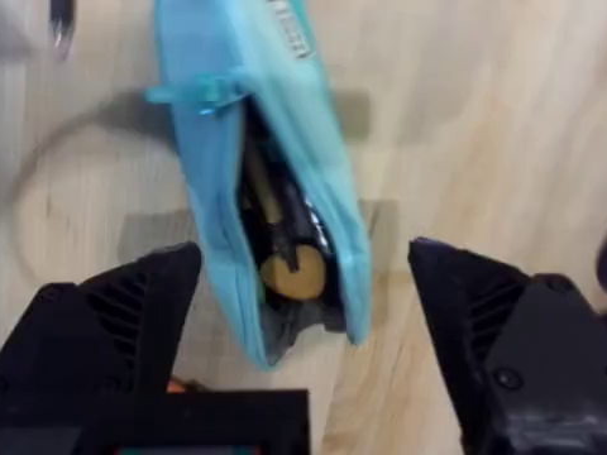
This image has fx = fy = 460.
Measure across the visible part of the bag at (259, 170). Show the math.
True size ≈ 8.3 cm
Edge pixels: (188, 191), (344, 147)
Size in the image = √((344 - 188)² + (191 - 147)²) = 162 px
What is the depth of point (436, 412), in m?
0.392
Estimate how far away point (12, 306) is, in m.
0.299
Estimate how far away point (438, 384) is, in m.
0.384
